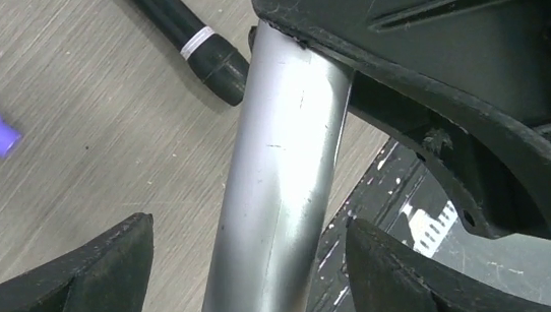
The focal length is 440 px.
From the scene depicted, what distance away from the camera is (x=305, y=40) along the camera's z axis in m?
0.124

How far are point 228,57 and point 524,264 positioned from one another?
44.3 cm

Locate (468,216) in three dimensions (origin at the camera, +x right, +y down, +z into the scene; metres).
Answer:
(0.077, 0.024, 0.179)

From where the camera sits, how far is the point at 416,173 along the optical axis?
1.657 ft

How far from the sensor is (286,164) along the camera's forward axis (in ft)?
0.413

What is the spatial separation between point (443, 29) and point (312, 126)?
4.4cm

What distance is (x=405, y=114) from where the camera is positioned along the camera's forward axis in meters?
0.165

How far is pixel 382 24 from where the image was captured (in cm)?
12.1

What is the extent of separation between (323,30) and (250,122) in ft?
0.109

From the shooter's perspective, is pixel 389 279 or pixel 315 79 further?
pixel 315 79

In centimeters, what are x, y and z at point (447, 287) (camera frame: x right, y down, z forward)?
(3.2, 2.4, 8.2)

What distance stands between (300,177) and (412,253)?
38 mm

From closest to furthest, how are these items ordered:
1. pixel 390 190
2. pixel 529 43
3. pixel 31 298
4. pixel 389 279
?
pixel 31 298, pixel 389 279, pixel 529 43, pixel 390 190

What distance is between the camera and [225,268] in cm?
12.9

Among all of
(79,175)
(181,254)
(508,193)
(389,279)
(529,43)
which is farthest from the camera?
(181,254)

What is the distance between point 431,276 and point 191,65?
0.343 meters

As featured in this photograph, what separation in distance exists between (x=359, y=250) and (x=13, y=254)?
0.359 meters

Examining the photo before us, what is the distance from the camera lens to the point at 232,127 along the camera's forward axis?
1.433ft

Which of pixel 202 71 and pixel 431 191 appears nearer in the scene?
pixel 202 71

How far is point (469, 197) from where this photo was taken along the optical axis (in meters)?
0.166

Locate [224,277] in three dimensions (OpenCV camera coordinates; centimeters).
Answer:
(-1.5, 3.6, 12.8)

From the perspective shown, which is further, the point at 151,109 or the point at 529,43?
the point at 151,109

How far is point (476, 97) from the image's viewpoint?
12.0cm
